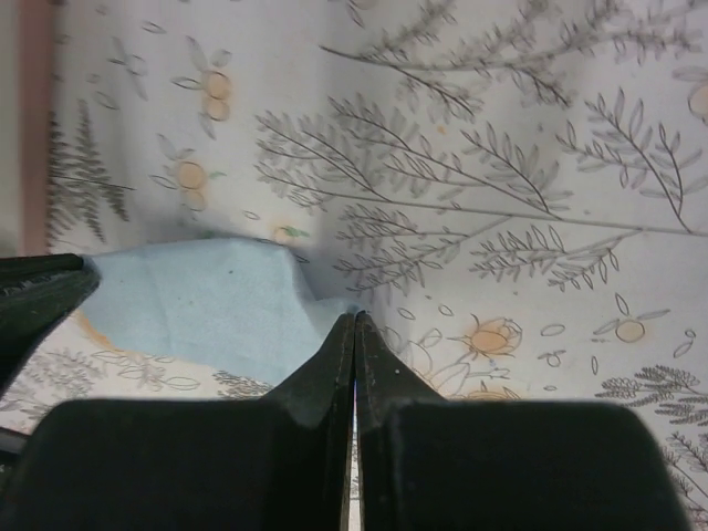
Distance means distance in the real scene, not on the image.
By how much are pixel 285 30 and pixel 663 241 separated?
0.14 metres

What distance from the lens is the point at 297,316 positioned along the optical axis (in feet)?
0.59

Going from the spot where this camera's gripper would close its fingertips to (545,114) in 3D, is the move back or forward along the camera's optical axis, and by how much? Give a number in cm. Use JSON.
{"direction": "back", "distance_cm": 1.9}

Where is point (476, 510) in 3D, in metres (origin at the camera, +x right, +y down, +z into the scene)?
(0.008, 0.016, 0.028)

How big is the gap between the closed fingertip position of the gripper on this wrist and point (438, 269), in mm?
39

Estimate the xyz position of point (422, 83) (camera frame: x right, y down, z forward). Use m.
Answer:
(0.020, -0.058, 0.134)

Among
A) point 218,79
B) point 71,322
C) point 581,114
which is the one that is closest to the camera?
point 581,114

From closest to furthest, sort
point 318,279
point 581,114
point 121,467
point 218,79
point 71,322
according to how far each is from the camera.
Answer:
point 121,467, point 581,114, point 218,79, point 318,279, point 71,322

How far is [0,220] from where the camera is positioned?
20.3 centimetres

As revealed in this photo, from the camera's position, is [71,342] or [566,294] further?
[71,342]

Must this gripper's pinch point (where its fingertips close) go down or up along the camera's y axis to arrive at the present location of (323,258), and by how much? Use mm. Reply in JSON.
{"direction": "up", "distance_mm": 24}

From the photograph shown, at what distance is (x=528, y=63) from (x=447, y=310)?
0.288ft

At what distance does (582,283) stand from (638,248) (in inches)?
0.81

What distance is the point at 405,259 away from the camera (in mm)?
162

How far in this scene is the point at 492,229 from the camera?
0.15m

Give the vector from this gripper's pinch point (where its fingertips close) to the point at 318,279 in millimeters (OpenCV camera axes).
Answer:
(-15, -16, 26)

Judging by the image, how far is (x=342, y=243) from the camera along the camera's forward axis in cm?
16.6

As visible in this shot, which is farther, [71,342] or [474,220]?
[71,342]

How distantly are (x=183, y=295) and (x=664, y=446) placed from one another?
0.21 m

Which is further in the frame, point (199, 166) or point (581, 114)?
point (199, 166)

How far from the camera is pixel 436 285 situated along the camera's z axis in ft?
0.54

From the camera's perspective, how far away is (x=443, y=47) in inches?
5.06

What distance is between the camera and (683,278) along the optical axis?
0.14m

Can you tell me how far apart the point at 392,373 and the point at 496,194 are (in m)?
0.08

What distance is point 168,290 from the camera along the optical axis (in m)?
0.19

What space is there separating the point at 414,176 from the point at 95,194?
0.445 ft

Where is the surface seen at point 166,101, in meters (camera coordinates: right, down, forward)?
(-0.070, -0.062, 0.157)
